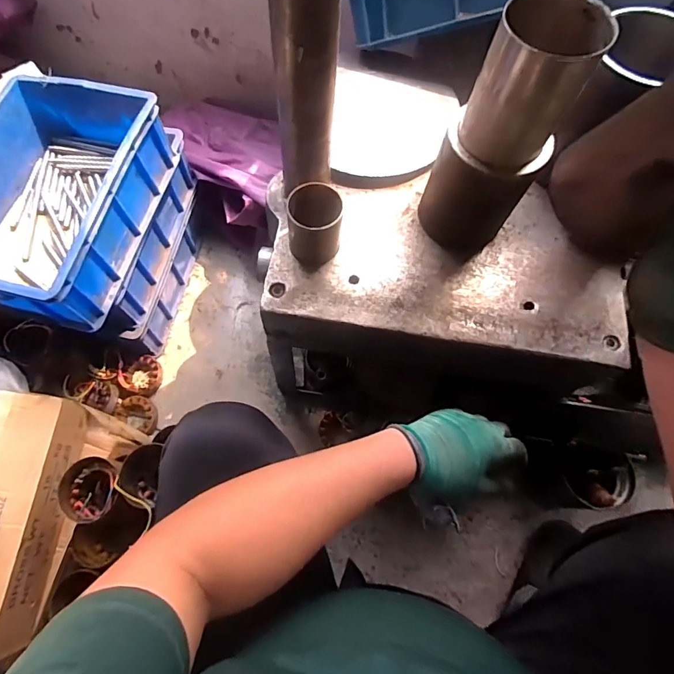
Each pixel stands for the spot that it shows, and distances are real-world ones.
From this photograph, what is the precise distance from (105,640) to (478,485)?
1.269 feet

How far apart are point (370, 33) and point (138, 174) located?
441mm

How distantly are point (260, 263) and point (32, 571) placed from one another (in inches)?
23.79

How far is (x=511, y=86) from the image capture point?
0.402 metres

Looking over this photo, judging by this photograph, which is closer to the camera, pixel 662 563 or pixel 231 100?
pixel 662 563

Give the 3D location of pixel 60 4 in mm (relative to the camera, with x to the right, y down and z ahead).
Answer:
(-650, -782, 914)

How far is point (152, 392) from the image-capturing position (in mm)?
925

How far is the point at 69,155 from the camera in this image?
2.577ft

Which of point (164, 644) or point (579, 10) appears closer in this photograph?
point (164, 644)

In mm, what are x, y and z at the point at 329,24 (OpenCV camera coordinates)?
(-7, -283, 372)

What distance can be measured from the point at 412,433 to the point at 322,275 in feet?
0.751

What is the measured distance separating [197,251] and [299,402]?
1.506 ft

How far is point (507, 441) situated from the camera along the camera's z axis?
51.4 cm

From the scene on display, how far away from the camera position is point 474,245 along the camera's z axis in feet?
1.987

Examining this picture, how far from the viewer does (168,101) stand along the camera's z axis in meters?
1.074

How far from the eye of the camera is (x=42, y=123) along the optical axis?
2.474 ft

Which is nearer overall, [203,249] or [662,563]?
[662,563]

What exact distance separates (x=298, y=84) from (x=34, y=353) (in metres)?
0.709

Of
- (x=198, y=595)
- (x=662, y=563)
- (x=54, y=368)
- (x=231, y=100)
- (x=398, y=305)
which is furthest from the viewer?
(x=231, y=100)

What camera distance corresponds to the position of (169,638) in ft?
0.992

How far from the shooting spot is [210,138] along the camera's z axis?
3.251ft

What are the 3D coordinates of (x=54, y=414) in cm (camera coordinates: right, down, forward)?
(-46.7, 12.5, 69.3)

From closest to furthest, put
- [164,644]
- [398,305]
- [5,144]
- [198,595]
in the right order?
1. [164,644]
2. [198,595]
3. [398,305]
4. [5,144]
